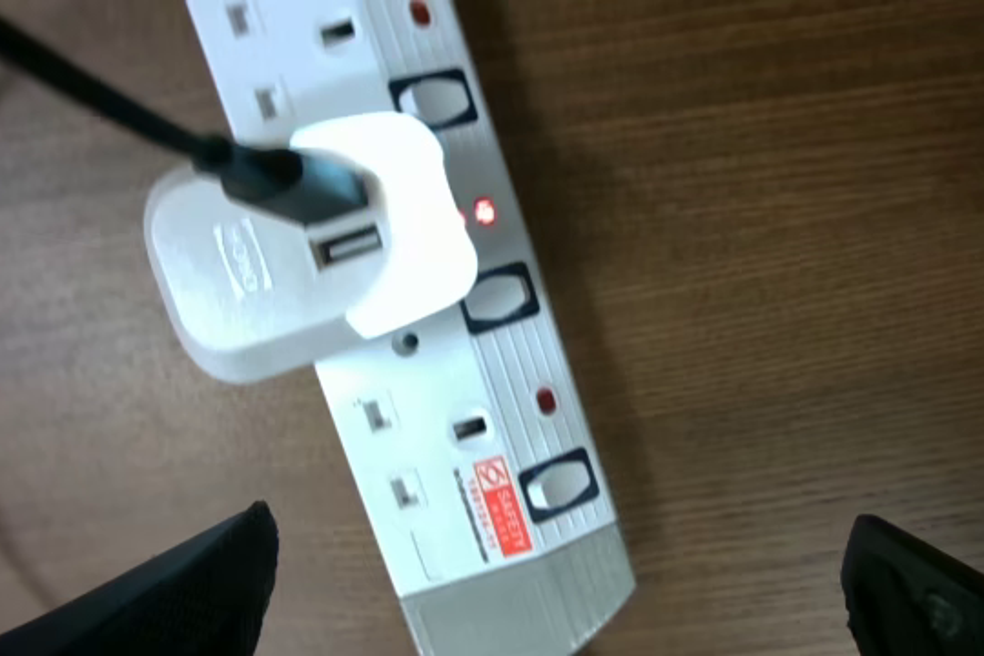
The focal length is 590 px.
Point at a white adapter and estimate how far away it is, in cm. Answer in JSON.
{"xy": [285, 290], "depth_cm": 12.2}
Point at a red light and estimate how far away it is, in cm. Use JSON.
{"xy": [483, 206], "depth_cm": 15.9}
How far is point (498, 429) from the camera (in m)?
0.160
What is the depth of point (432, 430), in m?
0.159
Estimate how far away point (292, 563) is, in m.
0.187
